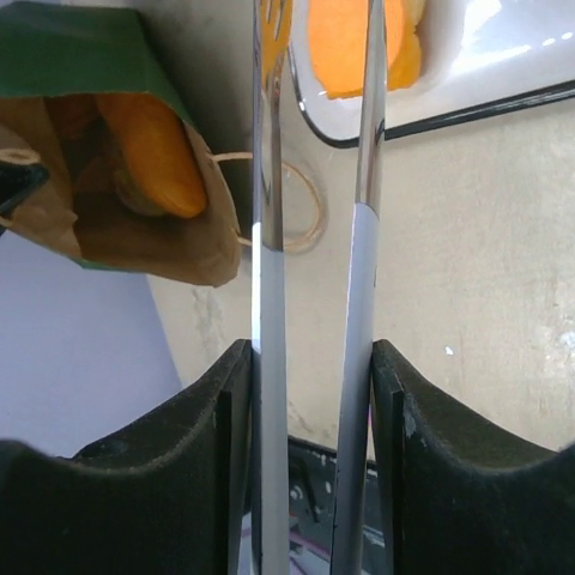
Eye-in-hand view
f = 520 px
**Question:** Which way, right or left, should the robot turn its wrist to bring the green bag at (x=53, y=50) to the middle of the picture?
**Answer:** left

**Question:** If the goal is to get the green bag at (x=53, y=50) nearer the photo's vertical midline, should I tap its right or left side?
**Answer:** left

